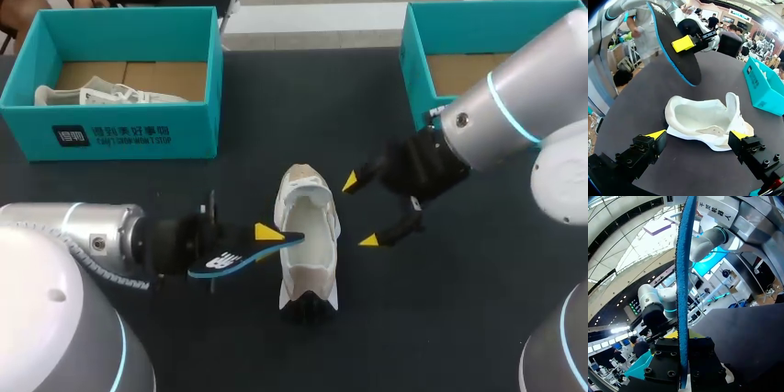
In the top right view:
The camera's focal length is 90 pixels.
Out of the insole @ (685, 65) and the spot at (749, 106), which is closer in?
Looks like the insole @ (685, 65).
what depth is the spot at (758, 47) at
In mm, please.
Somewhere near 2782 millimetres.
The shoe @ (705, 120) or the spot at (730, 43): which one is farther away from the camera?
It would be the spot at (730, 43).
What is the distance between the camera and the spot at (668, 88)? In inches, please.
The depth is 14.3 inches.
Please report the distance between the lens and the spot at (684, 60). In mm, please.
I'd estimate 147 millimetres.
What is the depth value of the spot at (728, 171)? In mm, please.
168 millimetres or so.
